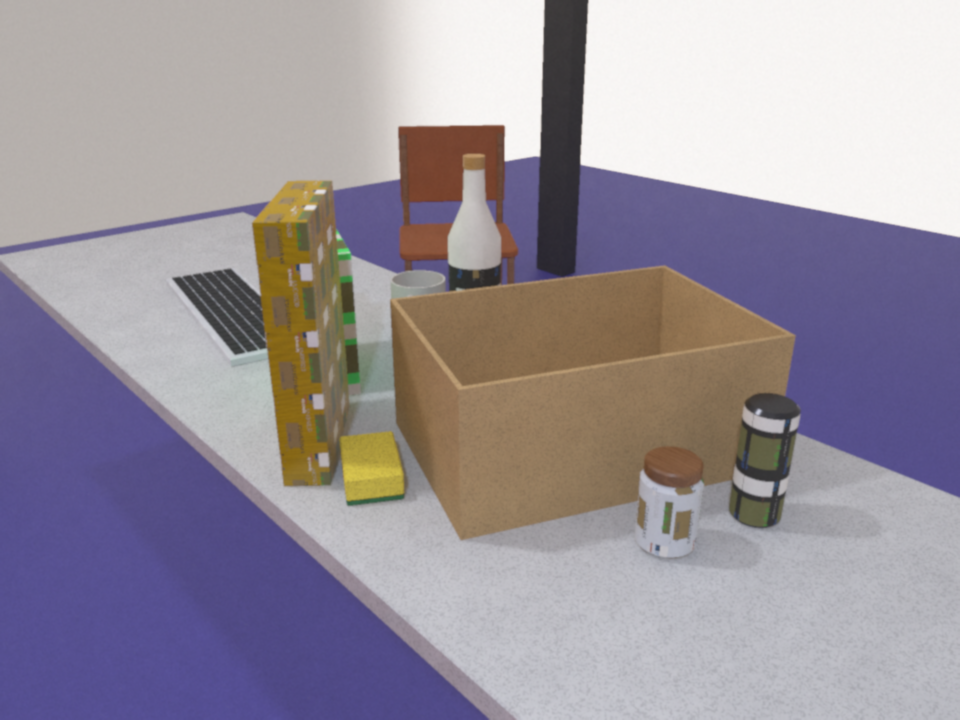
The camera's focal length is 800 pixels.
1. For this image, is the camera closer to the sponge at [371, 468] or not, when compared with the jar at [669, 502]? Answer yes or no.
No.
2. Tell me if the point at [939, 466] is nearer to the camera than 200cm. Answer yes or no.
No.
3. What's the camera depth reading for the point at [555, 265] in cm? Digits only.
411.8
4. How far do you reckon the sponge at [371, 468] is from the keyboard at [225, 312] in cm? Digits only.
61.1
